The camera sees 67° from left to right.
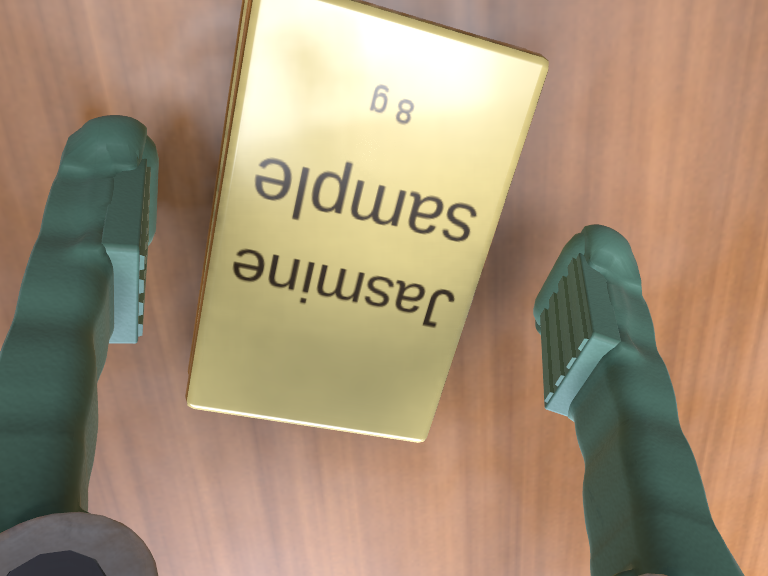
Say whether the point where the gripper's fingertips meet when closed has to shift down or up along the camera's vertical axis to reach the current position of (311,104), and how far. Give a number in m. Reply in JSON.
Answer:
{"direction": "up", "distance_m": 0.028}

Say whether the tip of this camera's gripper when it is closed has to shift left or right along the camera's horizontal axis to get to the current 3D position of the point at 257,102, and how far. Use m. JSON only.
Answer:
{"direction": "left", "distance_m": 0.024}

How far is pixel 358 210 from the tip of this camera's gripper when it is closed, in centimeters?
1.0

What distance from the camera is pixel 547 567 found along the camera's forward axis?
22.7cm

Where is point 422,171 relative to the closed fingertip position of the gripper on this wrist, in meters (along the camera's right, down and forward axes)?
(0.014, -0.015, 0.006)

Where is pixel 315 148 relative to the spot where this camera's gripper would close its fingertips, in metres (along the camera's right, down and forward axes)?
(-0.012, -0.019, 0.002)

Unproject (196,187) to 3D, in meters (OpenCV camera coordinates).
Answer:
(-0.051, -0.028, 0.160)

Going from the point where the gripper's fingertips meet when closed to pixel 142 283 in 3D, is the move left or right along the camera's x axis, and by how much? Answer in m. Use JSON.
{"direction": "left", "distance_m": 0.036}

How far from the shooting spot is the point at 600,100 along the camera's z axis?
16.4 centimetres

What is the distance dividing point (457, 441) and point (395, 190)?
0.324 feet

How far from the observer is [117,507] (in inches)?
7.67

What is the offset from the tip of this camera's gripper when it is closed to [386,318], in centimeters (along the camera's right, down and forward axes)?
(0.5, 2.2, 1.9)

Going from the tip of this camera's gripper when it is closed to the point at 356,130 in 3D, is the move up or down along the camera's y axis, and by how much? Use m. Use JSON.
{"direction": "up", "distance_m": 0.023}

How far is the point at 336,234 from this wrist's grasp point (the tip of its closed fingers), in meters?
0.01

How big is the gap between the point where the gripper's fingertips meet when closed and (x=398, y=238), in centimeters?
1.4

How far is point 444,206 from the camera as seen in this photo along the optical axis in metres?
0.14

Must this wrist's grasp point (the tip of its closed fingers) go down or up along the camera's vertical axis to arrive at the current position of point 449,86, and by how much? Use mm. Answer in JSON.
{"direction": "up", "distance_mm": 33}

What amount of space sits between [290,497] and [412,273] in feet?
0.33

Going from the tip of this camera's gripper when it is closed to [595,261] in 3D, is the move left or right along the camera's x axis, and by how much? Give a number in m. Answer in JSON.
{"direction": "right", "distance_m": 0.050}

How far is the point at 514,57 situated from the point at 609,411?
0.08 meters
